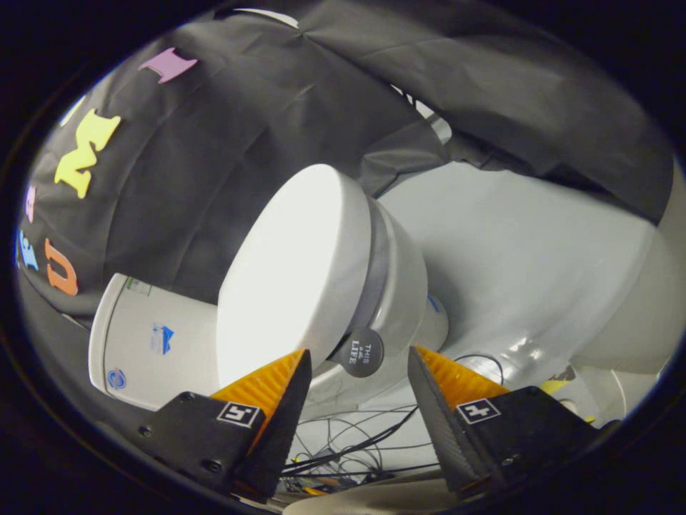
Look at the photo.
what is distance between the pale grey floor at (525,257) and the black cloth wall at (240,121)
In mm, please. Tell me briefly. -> About 1083 millimeters apart.
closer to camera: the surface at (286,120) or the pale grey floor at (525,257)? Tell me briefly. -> It looks like the pale grey floor at (525,257) is nearer.
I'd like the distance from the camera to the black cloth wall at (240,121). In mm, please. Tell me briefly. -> Estimated at 667 millimeters.
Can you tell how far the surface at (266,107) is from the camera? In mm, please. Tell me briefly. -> The camera is 671 millimeters from the surface at (266,107).
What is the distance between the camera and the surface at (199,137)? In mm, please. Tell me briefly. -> It's about 621 millimeters away.
